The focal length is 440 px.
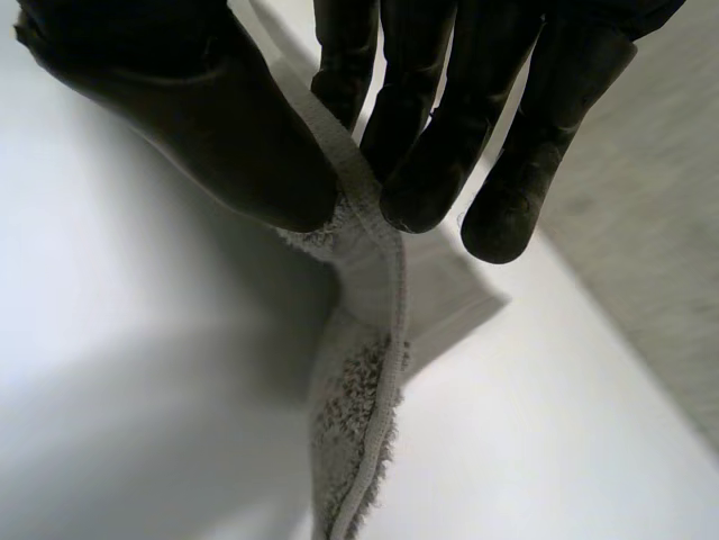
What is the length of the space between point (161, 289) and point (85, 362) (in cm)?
5.2

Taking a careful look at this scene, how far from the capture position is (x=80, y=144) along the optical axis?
9.82 inches

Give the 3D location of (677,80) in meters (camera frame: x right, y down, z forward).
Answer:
(0.407, -0.234, 0.553)

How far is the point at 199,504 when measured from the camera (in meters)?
0.187

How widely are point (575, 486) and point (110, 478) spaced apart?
13.57 inches

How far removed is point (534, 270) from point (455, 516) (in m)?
0.379

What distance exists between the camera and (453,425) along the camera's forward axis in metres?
0.304

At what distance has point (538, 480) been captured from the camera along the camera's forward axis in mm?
330

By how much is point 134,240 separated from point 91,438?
10.3 cm

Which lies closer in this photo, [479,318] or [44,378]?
[44,378]

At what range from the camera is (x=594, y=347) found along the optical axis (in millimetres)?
548

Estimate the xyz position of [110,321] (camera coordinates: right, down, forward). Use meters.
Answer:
(-0.114, 0.026, 0.206)

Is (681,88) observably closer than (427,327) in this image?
No

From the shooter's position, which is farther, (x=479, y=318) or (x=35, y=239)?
(x=479, y=318)

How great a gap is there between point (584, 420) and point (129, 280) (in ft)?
1.369

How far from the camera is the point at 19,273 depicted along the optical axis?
0.194m

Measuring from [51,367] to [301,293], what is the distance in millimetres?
138

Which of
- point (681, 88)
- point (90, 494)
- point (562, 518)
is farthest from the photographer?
point (681, 88)

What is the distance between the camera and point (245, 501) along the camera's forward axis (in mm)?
199

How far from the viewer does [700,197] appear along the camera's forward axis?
554 millimetres

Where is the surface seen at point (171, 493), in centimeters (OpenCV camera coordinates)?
(-7.7, 9.5, 18.4)

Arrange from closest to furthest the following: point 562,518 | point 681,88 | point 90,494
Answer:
point 90,494, point 562,518, point 681,88

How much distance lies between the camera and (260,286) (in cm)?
26.6
